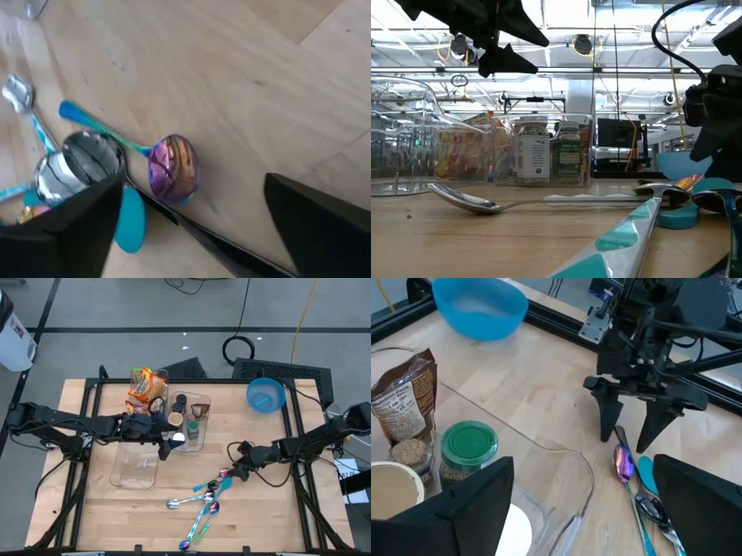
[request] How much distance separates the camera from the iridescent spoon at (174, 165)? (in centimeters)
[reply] 11.8 cm
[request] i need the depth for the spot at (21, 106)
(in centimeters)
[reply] 26.2 cm
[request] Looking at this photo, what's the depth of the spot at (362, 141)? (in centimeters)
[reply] 9.4 cm
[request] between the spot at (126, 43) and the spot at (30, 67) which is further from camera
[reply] The spot at (30, 67)
